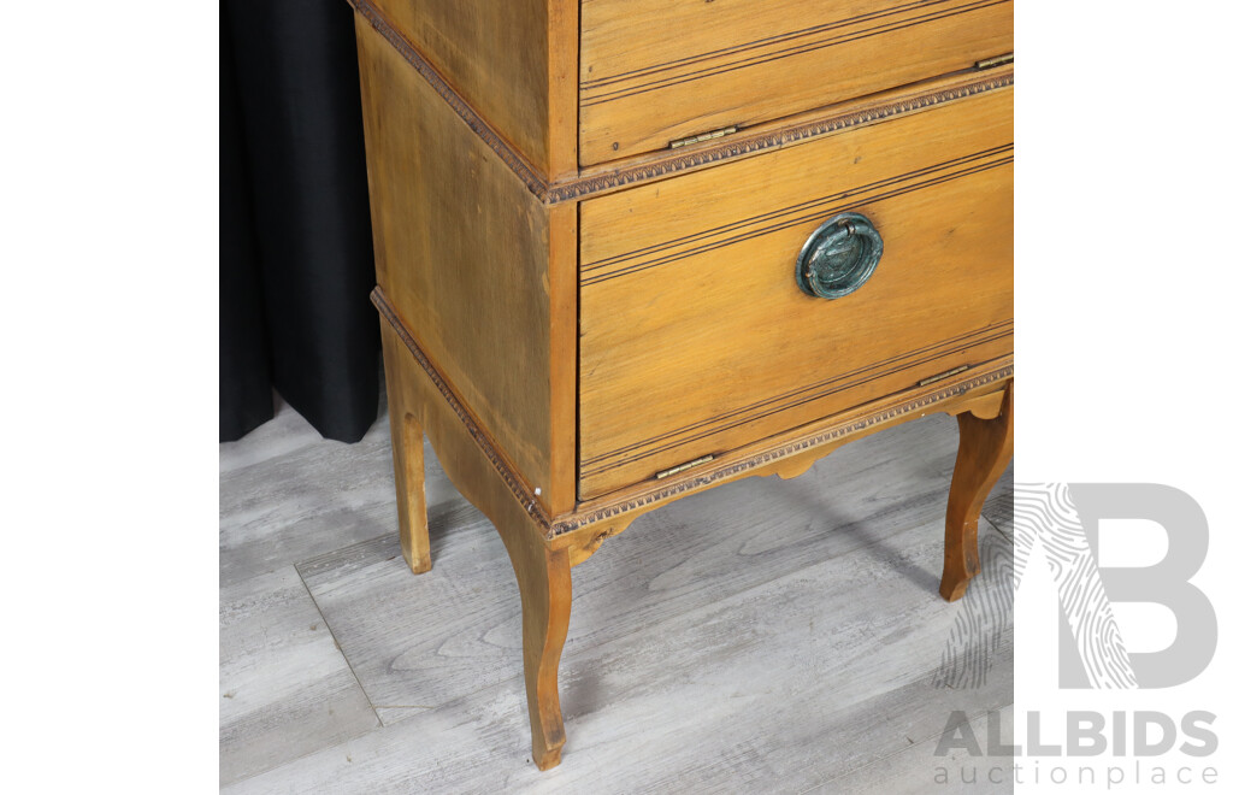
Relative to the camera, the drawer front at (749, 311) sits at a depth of 1.582 m.
